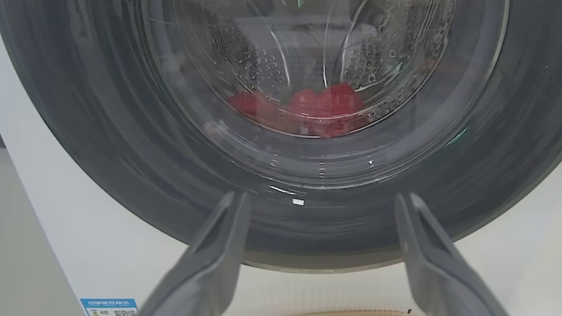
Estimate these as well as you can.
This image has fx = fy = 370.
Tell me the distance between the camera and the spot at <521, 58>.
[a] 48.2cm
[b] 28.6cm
[b] 28.6cm
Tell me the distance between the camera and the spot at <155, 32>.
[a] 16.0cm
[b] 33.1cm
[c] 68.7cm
[b] 33.1cm
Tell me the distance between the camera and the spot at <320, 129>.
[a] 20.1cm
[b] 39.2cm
[b] 39.2cm
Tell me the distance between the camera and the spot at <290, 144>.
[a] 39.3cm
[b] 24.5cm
[a] 39.3cm
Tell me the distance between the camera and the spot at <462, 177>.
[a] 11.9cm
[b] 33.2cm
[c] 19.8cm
[b] 33.2cm
